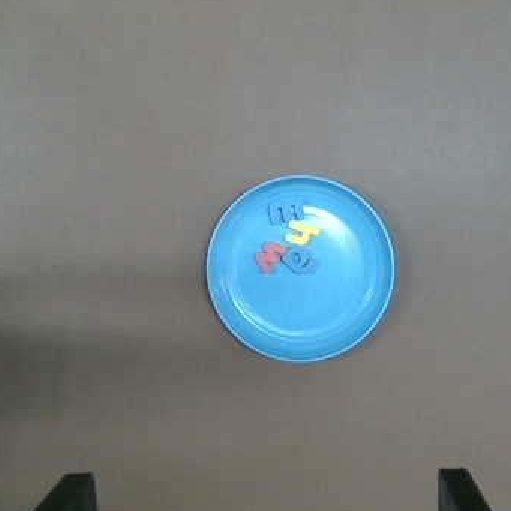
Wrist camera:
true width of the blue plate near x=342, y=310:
19.9 cm
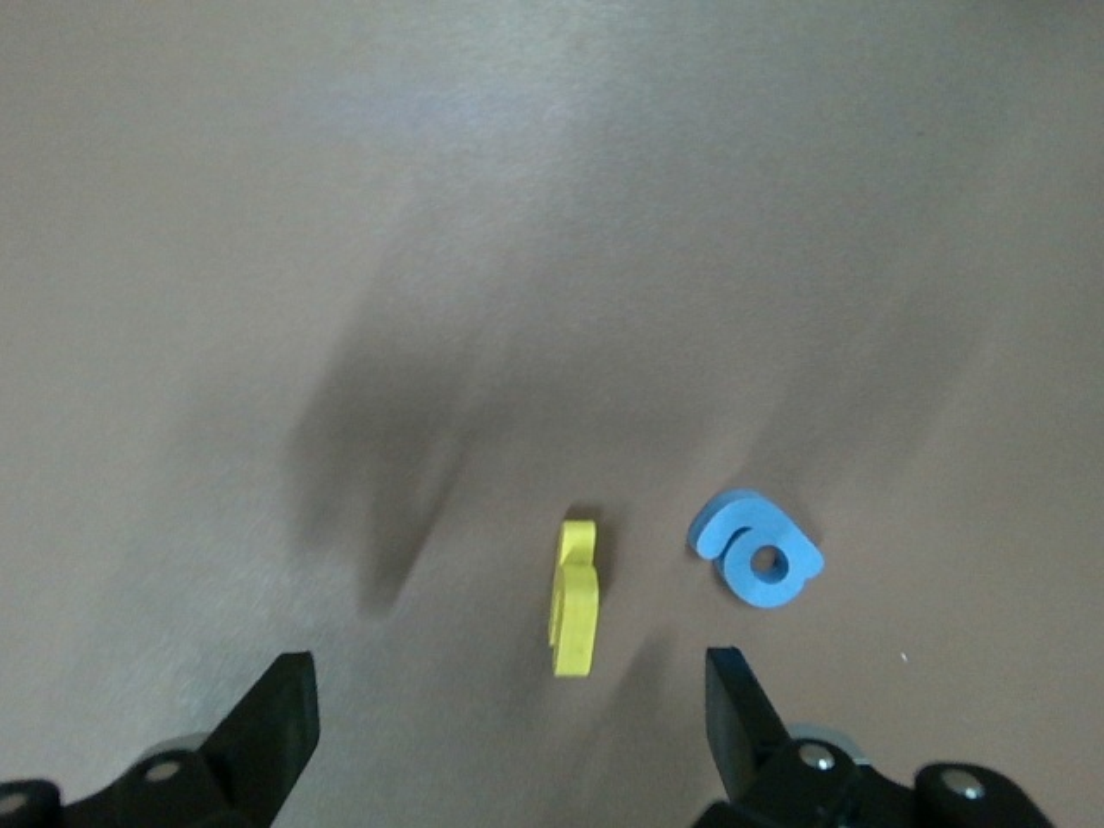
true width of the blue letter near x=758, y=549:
2.4 cm
